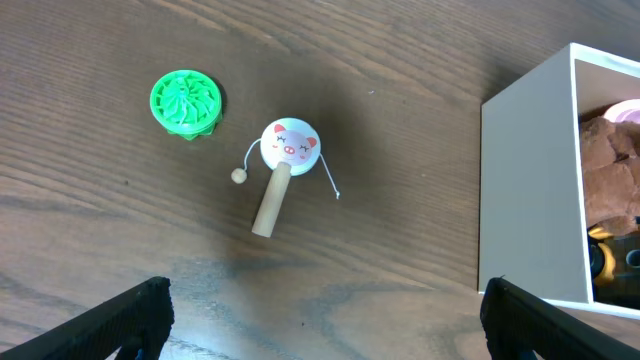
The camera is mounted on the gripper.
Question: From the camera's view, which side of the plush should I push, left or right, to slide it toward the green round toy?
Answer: right

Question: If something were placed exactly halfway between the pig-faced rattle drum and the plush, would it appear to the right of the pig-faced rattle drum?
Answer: yes

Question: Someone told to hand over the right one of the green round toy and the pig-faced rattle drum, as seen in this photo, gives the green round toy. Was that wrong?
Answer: yes

